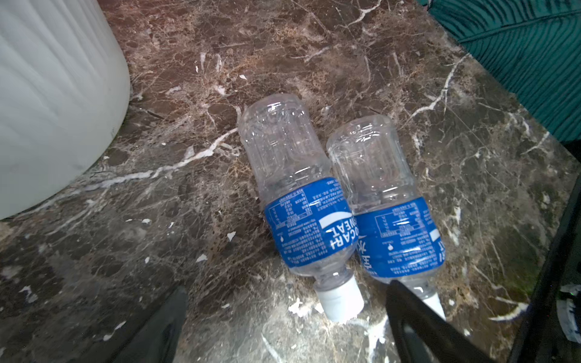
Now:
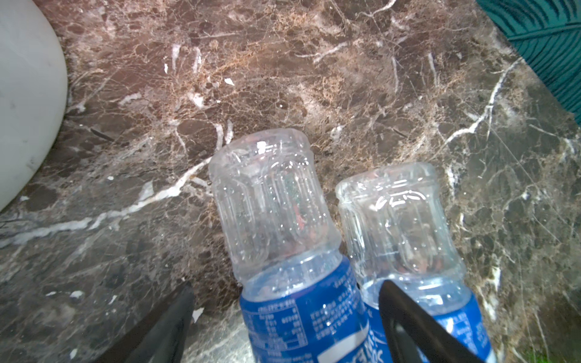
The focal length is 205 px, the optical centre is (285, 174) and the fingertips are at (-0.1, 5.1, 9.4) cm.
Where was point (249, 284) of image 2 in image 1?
[271, 192]
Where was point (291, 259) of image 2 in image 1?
[298, 171]
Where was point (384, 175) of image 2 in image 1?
[357, 125]
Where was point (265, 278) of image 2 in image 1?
[282, 184]
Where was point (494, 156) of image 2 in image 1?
[450, 126]
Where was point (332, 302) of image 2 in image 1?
[326, 191]
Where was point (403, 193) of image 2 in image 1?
[369, 133]
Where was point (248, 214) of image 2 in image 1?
[268, 145]
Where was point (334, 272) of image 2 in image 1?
[326, 177]
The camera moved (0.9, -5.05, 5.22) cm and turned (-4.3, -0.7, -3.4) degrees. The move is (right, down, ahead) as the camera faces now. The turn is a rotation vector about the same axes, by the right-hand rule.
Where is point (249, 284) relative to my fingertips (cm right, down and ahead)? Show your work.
In image 1: (271, 192)
Lens distortion: small
Without the rotation = (271, 192) rotated by (4.3, 0.7, 3.4) degrees = (273, 176)
Parallax in y = 176 - 284 = -108 px
Pixels from centre = 176 - 174 = 2 px
Depth = (focal length × move down - pixels from centre × move ahead) / parallax = (205 × (-5.05) - 2 × 5.22) / (-108) = (-1035.25 - 10.44) / (-108) = -1045.69 / (-108) = 9.7 cm
Right of the camera ≈ -1.7 cm
Down from the camera ≈ 4.9 cm
Offset = (right, down, depth) - fingertips = (-1.7, 4.9, 9.7) - (-0.1, 5.1, 9.4) = (-1.6, -0.2, 0.3) cm
Between the fingers? yes
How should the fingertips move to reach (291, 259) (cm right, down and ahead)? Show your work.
In image 1: (298, 171)
Lens distortion: small
Without the rotation = (298, 171) rotated by (4.3, 0.7, 3.4) degrees = (301, 156)
Parallax in y = 156 - 259 = -103 px
Pixels from centre = 156 - 174 = -18 px
Depth = (focal length × move down - pixels from centre × move ahead) / parallax = (205 × (-5.05) - (-18) × 5.22) / (-103) = (-1035.25 - (-93.96)) / (-103) = -941.29 / (-103) = 9.1 cm
Right of the camera ≈ 0.3 cm
Down from the camera ≈ 3.6 cm
Offset = (right, down, depth) - fingertips = (0.3, 3.6, 9.1) - (-0.1, 5.1, 9.4) = (0.4, -1.5, -0.3) cm
Between the fingers? maybe
